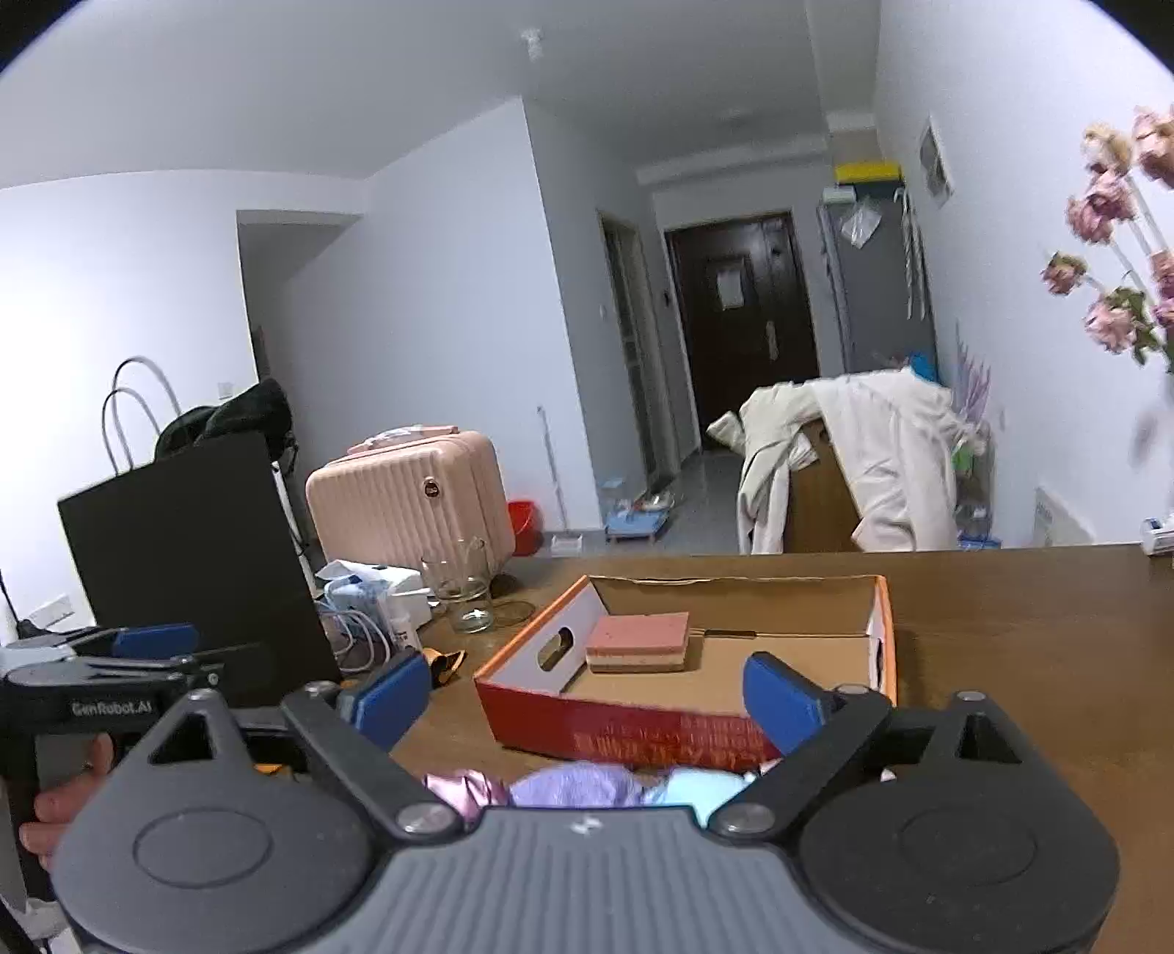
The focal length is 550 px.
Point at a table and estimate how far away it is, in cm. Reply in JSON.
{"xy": [1028, 661], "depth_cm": 38.7}
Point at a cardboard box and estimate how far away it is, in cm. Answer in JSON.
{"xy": [624, 723], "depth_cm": 38.4}
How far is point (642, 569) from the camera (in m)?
0.804
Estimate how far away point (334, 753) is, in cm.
6.9
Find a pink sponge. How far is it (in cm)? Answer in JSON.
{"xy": [639, 643], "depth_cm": 53.9}
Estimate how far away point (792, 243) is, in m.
3.976
